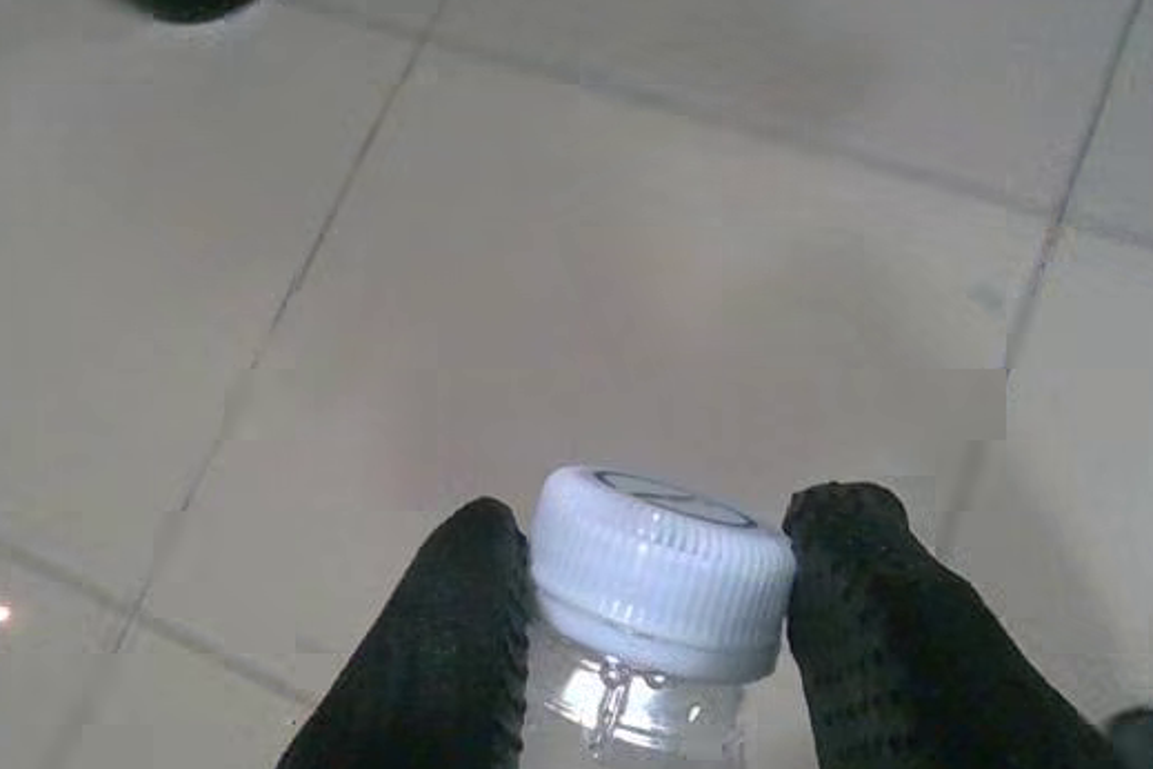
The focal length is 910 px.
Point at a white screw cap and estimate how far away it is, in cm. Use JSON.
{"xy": [656, 576], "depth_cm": 8.9}
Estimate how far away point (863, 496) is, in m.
0.100
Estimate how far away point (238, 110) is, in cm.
81.7
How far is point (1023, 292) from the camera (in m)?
0.639
